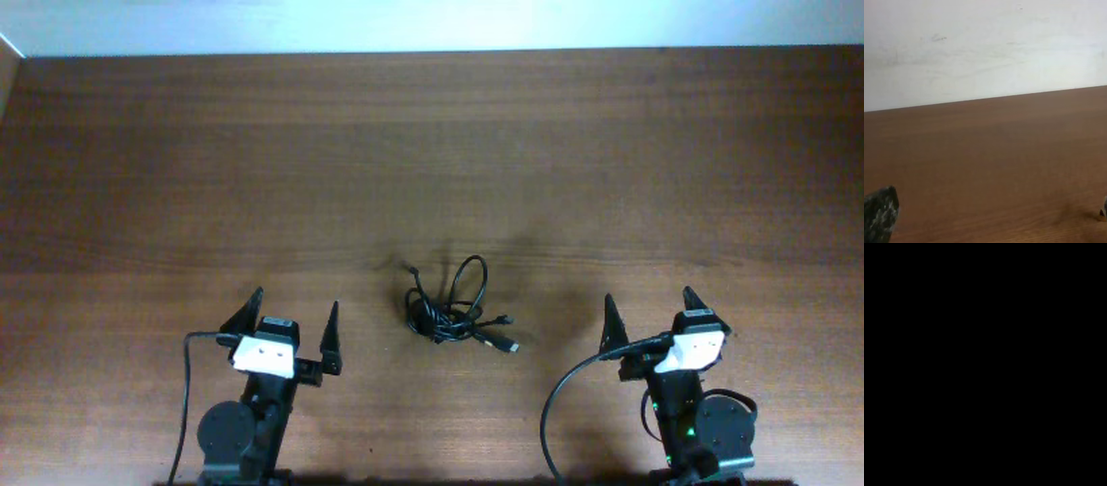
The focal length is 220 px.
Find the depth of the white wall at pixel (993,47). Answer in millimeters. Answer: It's about 575 millimetres away.
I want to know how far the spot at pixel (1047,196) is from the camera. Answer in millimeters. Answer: Close to 306 millimetres.
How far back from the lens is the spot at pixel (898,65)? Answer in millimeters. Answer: Depth: 580 millimetres.
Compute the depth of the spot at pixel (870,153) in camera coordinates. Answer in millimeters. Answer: I'd estimate 447 millimetres.
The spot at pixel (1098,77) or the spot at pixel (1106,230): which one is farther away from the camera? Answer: The spot at pixel (1098,77) is the more distant one.
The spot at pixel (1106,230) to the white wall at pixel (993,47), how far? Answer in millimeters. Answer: Around 476 millimetres, point to point.
